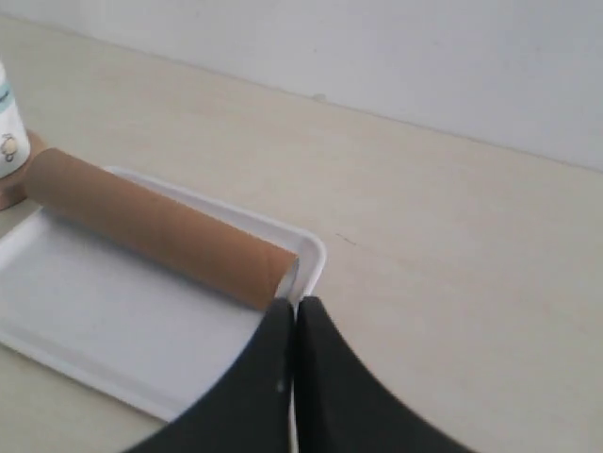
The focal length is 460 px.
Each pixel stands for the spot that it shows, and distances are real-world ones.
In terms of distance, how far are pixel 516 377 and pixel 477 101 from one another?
339 millimetres

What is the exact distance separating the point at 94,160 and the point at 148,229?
0.600 ft

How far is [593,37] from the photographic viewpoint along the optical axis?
481mm

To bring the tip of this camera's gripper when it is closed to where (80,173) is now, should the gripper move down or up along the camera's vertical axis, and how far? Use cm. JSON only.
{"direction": "up", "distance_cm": 6.1}

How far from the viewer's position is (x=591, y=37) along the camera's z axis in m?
0.482

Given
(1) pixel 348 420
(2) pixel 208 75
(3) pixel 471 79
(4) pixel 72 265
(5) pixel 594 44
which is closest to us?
(1) pixel 348 420

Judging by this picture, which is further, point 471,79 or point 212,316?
point 471,79

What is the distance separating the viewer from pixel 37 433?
298mm

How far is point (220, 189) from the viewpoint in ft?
1.616

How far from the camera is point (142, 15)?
66.9cm

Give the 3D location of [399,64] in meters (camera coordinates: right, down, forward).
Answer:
(0.123, -0.174, 0.573)

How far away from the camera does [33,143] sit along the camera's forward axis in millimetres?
477

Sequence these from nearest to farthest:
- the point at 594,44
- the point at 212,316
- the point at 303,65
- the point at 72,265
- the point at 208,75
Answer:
the point at 212,316 → the point at 72,265 → the point at 594,44 → the point at 303,65 → the point at 208,75

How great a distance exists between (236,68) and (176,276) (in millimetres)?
371

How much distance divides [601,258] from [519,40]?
9.57 inches

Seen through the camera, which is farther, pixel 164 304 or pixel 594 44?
pixel 594 44

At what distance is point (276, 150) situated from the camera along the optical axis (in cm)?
55.3

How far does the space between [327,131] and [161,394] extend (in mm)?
376

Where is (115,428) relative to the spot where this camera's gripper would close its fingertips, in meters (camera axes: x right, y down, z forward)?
(-0.119, 0.112, 0.184)

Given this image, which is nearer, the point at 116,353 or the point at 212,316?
the point at 116,353

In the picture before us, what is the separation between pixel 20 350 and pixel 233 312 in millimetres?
153

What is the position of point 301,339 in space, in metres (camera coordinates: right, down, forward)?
(0.000, 0.027, 0.097)

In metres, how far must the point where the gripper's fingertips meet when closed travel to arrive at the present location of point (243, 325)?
0.259

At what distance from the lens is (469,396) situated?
339 millimetres

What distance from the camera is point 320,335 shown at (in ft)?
0.312

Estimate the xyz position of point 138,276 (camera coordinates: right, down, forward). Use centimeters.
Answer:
(-13.7, 5.9, 39.5)

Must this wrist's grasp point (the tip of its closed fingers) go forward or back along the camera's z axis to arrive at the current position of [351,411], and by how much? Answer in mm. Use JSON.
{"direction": "back", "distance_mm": 51}
